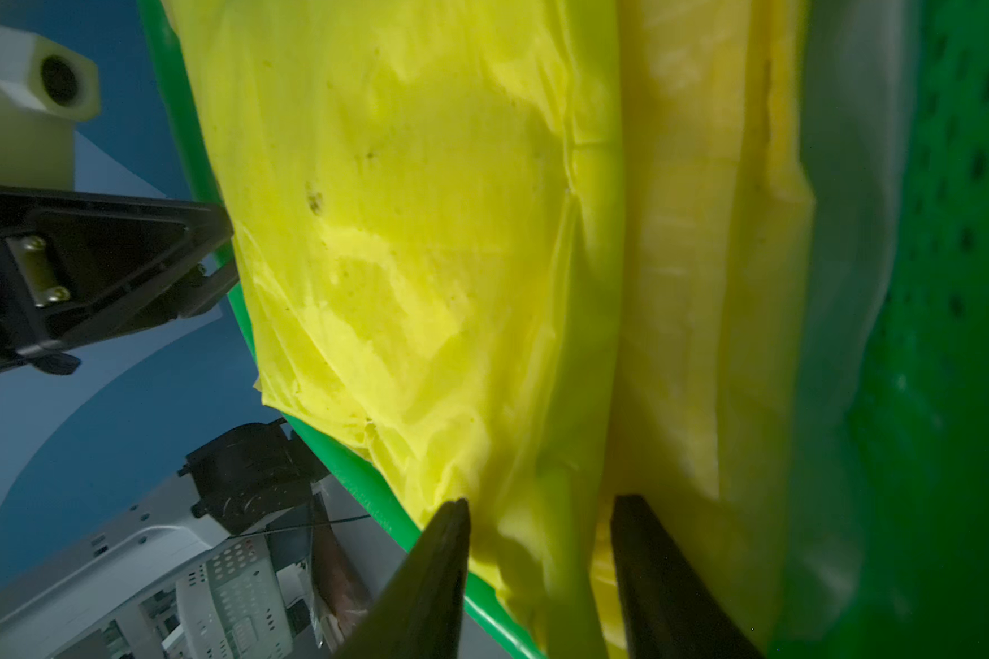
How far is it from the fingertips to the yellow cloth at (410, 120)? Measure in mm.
98 mm
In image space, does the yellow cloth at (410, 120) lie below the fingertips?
no
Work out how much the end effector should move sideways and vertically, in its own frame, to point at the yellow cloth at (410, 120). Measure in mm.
29 mm to the left and 87 mm up
